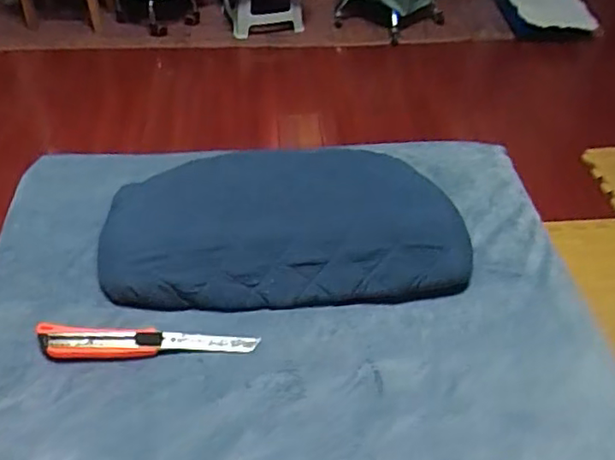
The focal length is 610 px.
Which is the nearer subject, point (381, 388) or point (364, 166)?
point (381, 388)

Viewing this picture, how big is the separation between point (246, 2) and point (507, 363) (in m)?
1.860

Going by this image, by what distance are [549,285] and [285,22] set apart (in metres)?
1.980

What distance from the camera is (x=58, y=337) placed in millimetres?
624

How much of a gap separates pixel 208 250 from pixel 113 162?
25.2cm

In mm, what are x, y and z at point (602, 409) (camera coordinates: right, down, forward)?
(285, 174, 579)

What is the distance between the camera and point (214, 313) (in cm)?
65.9

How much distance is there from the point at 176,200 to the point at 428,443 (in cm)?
39.2

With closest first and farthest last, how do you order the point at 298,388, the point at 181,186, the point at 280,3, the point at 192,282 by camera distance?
the point at 298,388 < the point at 192,282 < the point at 181,186 < the point at 280,3

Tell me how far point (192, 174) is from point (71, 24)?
1.811m

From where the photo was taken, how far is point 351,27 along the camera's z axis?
2.363 meters

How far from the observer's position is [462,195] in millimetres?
793

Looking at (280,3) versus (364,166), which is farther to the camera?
(280,3)

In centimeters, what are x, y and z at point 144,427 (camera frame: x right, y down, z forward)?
(-15.1, 18.4, 56.2)

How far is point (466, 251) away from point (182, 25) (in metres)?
1.890

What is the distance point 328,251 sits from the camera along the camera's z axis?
67.6 cm

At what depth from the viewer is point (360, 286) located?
2.190 ft

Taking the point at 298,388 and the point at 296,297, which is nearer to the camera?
the point at 298,388

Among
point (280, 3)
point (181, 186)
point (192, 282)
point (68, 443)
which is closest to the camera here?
point (68, 443)

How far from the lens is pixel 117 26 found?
88.85 inches

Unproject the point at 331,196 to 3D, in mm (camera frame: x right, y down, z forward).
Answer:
(28, -40, 713)

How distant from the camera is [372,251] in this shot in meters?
0.679

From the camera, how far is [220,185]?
2.436ft
